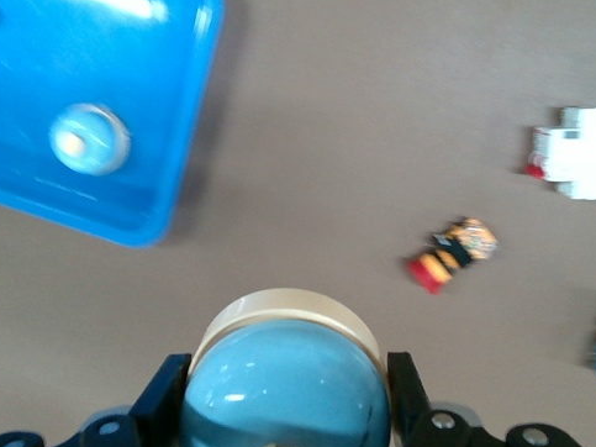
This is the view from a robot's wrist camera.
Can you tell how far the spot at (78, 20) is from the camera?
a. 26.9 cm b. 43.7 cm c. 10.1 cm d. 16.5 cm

b

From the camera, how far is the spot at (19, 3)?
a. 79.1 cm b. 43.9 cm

b

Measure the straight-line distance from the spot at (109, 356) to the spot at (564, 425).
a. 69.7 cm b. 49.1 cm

b

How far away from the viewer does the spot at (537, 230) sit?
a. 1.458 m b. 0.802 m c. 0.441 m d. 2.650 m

c

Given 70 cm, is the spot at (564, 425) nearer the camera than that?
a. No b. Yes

b

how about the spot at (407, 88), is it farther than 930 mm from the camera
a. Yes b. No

b

